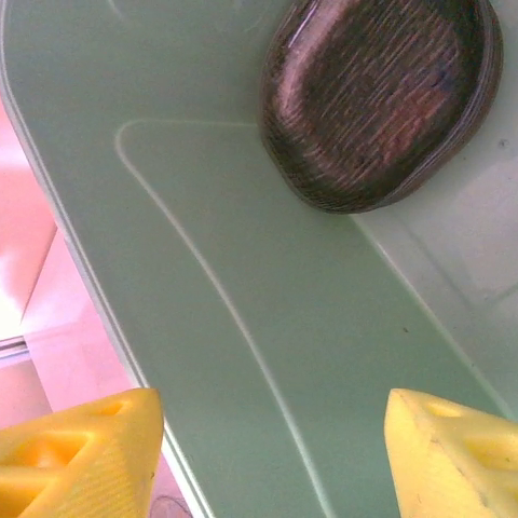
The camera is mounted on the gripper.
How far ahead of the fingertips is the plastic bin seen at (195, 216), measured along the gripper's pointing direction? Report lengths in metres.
Approx. 0.140m
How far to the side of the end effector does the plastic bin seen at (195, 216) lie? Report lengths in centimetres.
Left 4.1cm
